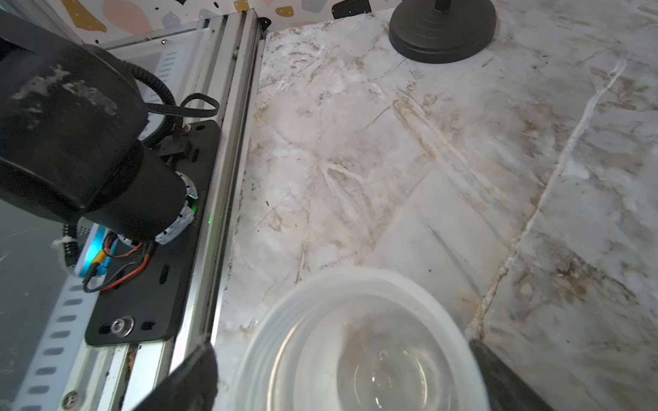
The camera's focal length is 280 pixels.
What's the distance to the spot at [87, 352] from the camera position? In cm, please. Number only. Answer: 22.1
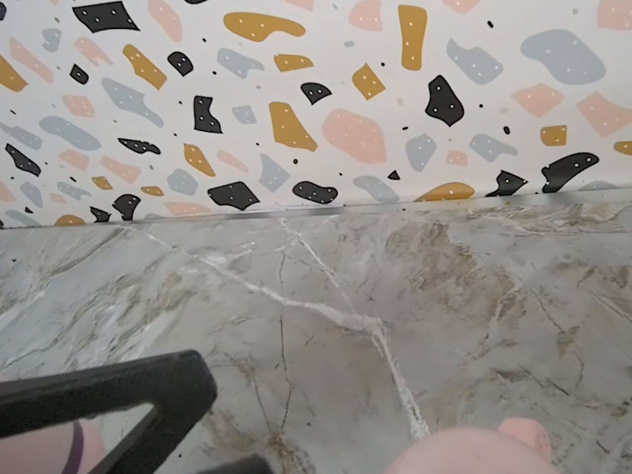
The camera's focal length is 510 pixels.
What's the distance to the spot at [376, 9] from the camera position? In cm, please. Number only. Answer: 37.4
